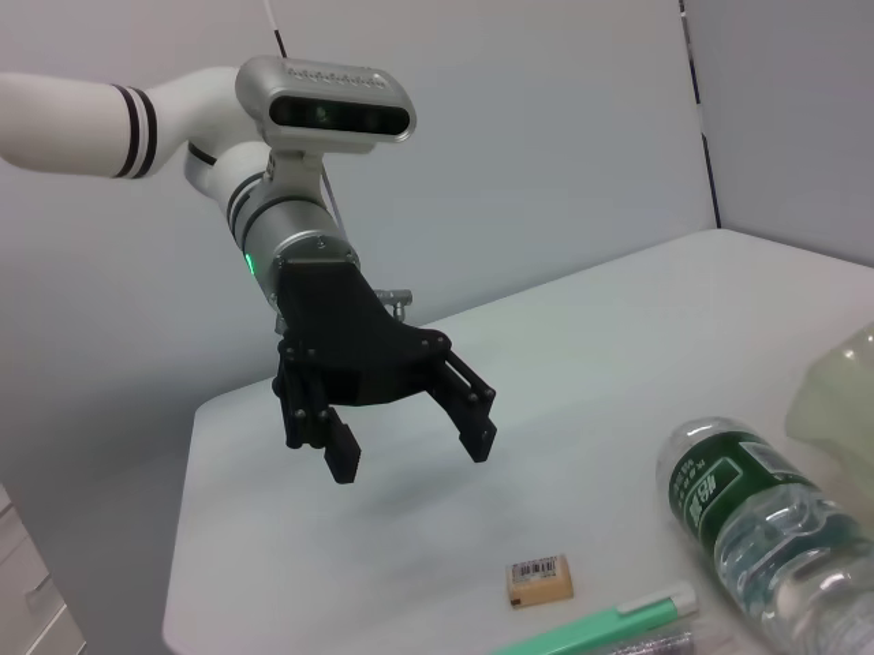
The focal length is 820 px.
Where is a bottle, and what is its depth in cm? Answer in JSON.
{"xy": [794, 560], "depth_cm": 33.5}
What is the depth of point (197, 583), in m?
0.525
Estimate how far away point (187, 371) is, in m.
0.860
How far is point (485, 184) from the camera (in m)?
0.872
